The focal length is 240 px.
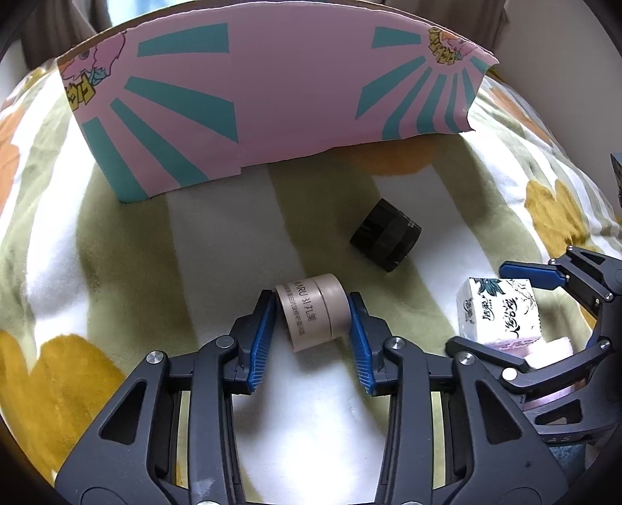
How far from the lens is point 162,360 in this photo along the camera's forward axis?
6.4cm

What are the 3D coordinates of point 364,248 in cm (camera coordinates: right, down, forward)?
(3.1, 0.6, 13.7)

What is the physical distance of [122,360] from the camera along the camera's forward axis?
0.085 meters

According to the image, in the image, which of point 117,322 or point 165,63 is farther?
point 117,322

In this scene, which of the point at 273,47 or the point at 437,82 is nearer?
the point at 273,47

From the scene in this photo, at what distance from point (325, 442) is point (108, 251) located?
0.513 ft

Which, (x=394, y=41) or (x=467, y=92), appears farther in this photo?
(x=467, y=92)

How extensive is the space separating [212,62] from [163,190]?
0.265 ft

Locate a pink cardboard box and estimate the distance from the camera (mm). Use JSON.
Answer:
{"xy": [271, 93], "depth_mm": 104}

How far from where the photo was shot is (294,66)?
0.315 ft

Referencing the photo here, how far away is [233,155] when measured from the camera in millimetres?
127

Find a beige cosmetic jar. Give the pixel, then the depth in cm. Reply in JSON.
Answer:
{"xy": [313, 310], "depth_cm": 10.2}

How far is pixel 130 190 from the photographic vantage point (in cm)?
11.2

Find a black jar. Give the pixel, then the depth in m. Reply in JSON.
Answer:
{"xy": [385, 235], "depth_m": 0.130}

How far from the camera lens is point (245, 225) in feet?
0.437

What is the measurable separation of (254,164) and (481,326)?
0.166m

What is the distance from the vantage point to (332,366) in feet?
0.357

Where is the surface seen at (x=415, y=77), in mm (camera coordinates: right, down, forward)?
(71, -110, 126)

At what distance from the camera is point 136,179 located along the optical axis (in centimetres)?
10.8
